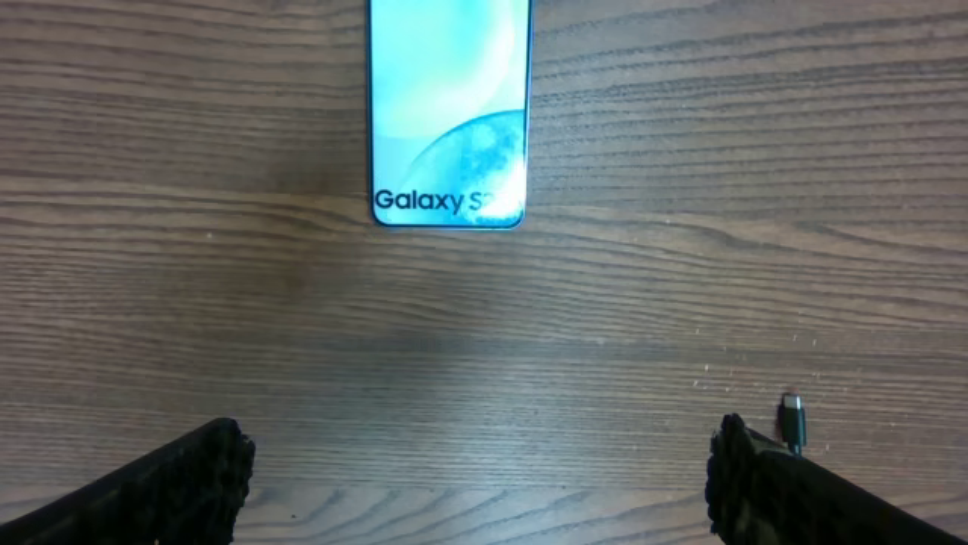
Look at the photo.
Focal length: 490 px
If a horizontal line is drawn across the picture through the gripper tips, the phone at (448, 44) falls above it.
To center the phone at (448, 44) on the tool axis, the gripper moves 1.6 centimetres to the left and 6.7 centimetres up.
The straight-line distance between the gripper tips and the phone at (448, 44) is 18.8 centimetres.
